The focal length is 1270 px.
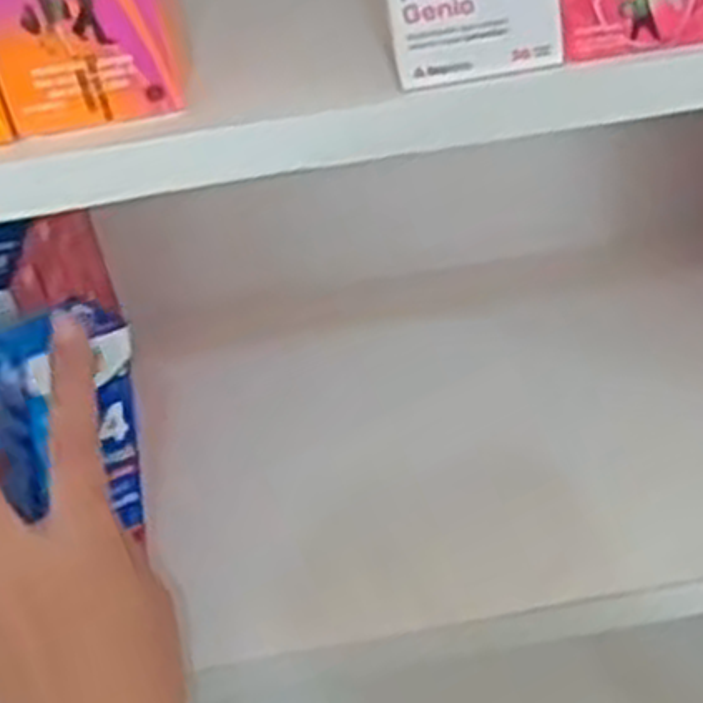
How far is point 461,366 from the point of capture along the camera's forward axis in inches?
23.68

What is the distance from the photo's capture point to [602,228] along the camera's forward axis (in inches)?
26.45

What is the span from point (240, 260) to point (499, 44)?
0.293 metres

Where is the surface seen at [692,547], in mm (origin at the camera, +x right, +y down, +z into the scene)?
(145, 83, 531)

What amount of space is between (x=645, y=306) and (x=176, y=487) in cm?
24.5

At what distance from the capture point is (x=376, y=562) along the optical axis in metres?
0.533

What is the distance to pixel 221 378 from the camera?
1.967 feet

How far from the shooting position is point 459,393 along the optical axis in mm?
591

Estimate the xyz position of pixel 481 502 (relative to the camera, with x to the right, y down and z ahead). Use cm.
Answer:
(5.7, 6.6, 55.4)

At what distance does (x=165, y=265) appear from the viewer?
2.089 feet

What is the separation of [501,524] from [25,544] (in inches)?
8.02

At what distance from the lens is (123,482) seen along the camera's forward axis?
0.507 m

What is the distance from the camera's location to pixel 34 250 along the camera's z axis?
21.74 inches

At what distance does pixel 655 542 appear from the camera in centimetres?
53.6

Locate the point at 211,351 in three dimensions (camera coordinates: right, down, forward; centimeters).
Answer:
(-6.6, 0.0, 62.0)
